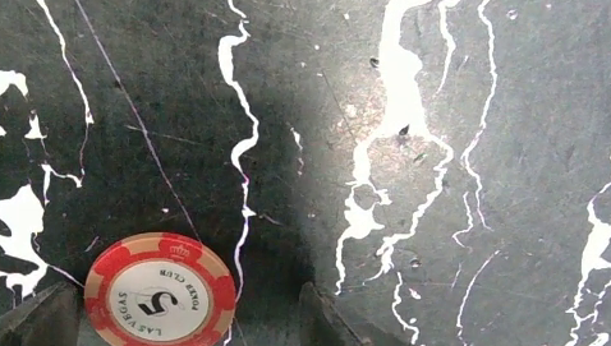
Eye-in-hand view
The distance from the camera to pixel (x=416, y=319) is 16.1 cm.
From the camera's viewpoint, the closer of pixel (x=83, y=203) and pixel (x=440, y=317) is pixel (x=83, y=203).
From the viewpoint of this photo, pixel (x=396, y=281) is 15.5 cm away.
